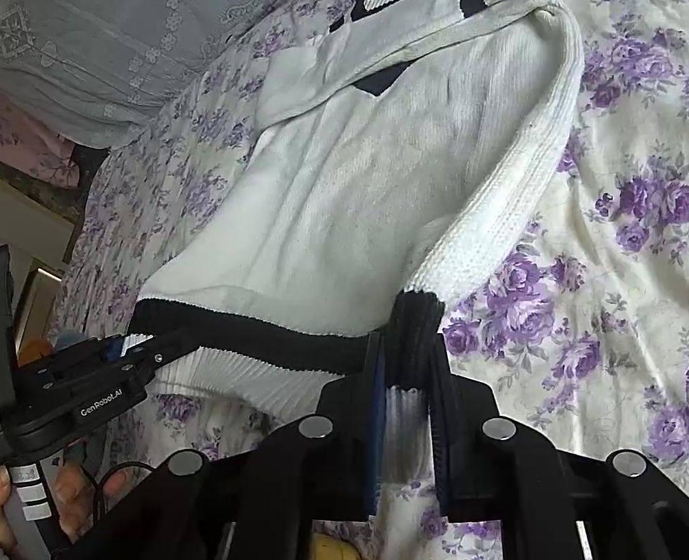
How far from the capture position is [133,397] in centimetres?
20.1

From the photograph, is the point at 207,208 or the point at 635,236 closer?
the point at 635,236

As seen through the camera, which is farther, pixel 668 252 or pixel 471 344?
pixel 471 344

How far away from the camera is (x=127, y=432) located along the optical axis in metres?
0.404

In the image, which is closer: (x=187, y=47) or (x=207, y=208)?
(x=207, y=208)

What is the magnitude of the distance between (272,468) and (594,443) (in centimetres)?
13.2

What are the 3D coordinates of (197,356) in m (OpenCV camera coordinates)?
(-0.092, 0.048, 0.251)

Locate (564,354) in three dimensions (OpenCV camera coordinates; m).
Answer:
(0.092, 0.034, 0.161)

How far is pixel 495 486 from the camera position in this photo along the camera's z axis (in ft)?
0.223

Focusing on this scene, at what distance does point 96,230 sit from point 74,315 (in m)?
0.252

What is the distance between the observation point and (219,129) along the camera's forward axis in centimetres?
56.8

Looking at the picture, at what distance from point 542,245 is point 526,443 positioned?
0.135 m

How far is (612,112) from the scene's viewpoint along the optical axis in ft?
0.585

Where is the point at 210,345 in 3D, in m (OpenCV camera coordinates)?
(-0.083, 0.041, 0.251)

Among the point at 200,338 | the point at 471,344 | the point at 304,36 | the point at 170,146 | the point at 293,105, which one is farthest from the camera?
the point at 170,146

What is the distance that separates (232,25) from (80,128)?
0.648 metres

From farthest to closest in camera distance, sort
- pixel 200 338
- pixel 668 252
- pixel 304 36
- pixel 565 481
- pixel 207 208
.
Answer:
pixel 304 36 → pixel 207 208 → pixel 200 338 → pixel 668 252 → pixel 565 481

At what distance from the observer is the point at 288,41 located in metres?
0.562

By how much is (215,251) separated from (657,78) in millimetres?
329

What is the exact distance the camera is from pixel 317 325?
0.251 meters

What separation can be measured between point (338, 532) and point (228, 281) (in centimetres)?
19.6

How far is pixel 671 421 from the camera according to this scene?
0.118 metres

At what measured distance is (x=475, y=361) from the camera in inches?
7.37
